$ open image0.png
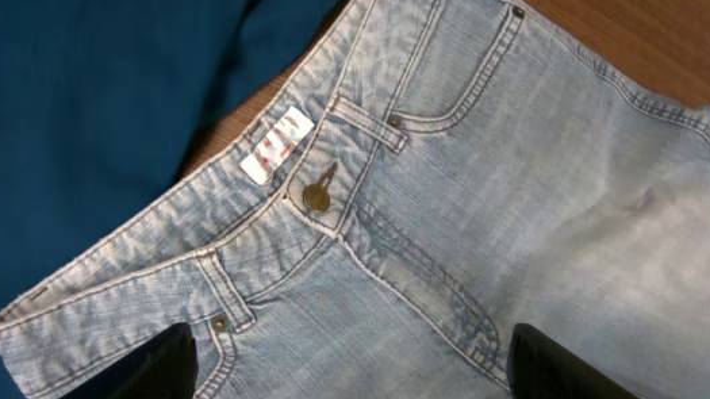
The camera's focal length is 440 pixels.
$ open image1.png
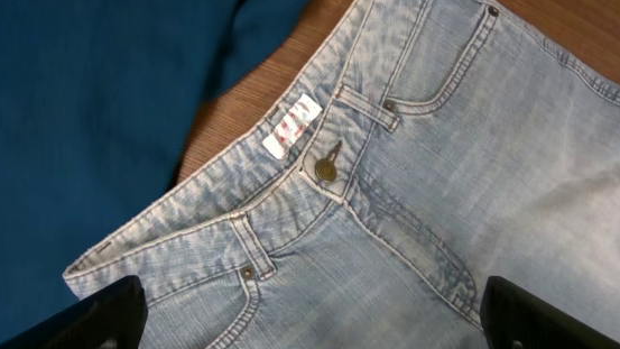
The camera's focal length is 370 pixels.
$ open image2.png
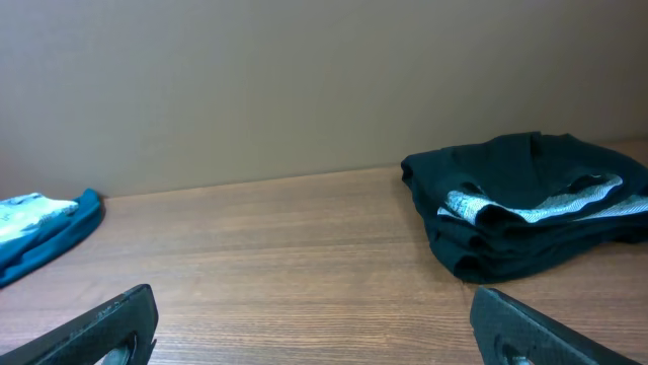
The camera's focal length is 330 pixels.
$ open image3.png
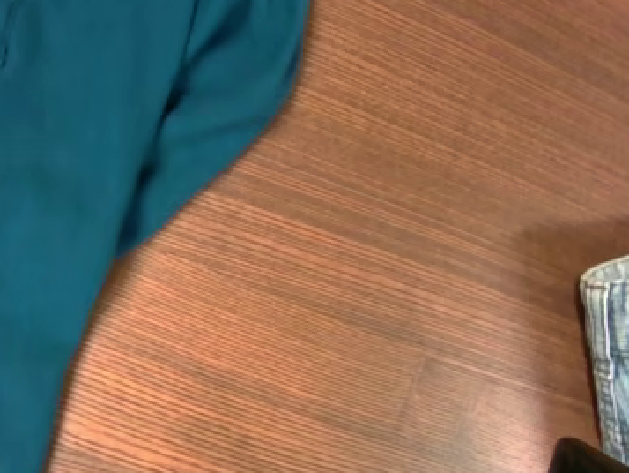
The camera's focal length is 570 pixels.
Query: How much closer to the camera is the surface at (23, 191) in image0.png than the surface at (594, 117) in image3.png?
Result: 13.5 cm
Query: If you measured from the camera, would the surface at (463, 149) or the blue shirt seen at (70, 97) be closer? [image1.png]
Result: the blue shirt seen at (70, 97)
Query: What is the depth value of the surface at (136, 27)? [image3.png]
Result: around 25.1 cm
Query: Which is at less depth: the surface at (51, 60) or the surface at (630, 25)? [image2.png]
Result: the surface at (630, 25)
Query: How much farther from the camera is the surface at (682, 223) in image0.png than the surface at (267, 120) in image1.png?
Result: 6.4 cm
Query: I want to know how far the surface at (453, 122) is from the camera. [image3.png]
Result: around 32.4 cm
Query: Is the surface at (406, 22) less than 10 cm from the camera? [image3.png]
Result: no
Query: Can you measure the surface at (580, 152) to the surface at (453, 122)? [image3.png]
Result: around 8.3 cm
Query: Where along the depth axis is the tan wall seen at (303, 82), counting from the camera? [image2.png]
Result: around 55.9 cm
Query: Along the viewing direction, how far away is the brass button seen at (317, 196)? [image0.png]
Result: around 26.5 cm
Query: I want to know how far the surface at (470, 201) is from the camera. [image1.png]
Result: around 29.2 cm
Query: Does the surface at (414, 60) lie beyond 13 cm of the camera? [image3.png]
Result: yes
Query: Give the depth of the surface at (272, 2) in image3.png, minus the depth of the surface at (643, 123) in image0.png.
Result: -4.7 cm
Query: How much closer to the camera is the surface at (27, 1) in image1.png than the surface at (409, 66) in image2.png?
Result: 32.6 cm
